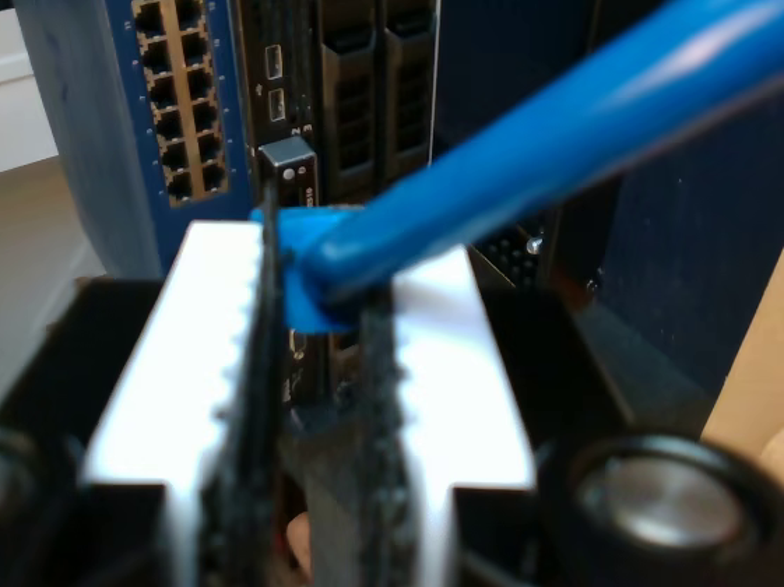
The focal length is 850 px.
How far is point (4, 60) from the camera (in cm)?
219.2
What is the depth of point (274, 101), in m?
0.345
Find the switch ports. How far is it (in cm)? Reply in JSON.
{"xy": [176, 87], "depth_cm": 33.8}
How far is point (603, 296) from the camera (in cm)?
56.7
